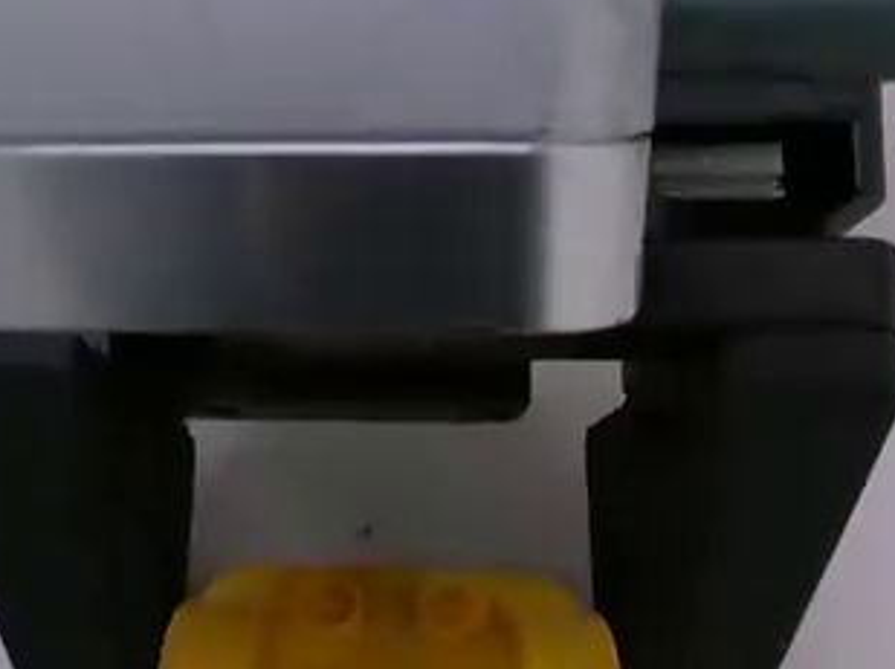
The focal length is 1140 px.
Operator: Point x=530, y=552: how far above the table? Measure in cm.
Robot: Point x=530, y=552 is 0.0 cm above the table.
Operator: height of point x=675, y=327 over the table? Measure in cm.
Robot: Measured up from the table, point x=675, y=327 is at 7.3 cm.
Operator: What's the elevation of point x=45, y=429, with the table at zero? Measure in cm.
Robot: Relative to the table, the height of point x=45, y=429 is 6.7 cm.
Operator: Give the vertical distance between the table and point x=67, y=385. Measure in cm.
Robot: Point x=67, y=385 is 7.0 cm above the table.
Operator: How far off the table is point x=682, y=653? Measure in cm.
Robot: Point x=682, y=653 is 4.7 cm above the table.
